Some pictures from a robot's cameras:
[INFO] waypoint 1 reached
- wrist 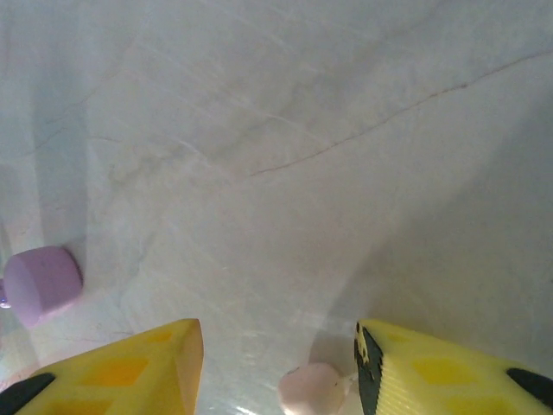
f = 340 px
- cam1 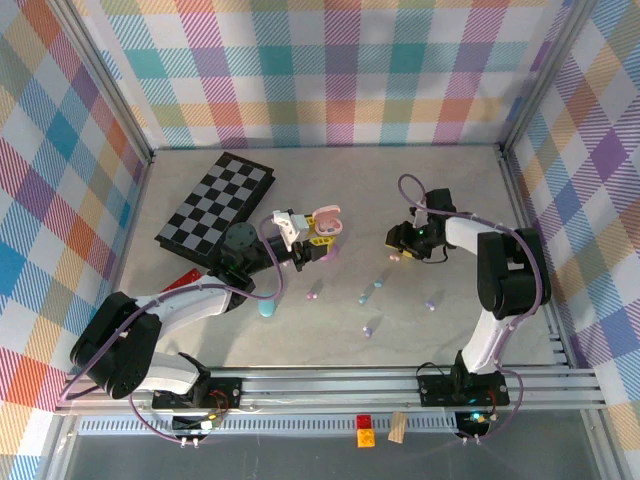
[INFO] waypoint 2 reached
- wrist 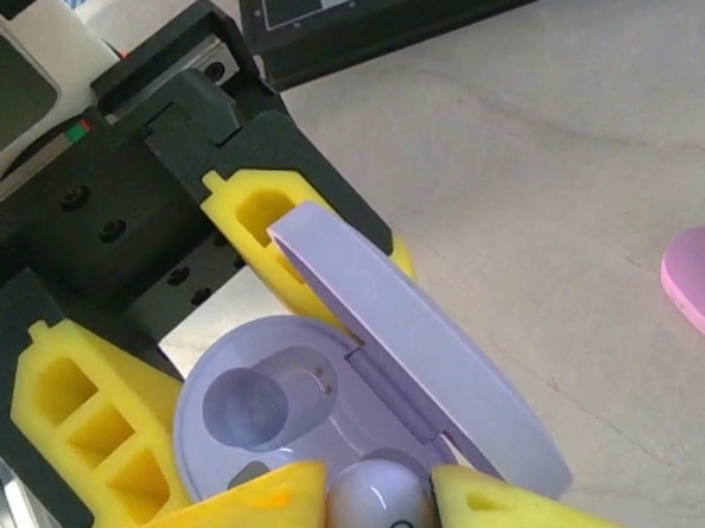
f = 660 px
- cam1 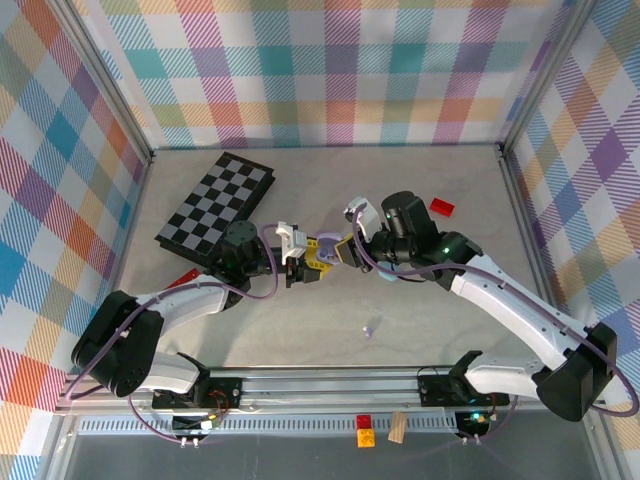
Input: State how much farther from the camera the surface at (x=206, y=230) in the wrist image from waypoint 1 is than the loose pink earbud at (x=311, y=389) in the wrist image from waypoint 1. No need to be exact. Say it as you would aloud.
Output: Two centimetres
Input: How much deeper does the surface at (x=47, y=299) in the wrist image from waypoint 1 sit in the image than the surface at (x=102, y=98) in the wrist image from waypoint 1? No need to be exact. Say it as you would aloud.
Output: Four centimetres
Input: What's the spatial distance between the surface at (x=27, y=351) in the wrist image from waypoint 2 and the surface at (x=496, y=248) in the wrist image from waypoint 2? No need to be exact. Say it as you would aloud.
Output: Twenty-nine centimetres
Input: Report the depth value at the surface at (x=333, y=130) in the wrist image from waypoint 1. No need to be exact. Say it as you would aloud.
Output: Nine centimetres
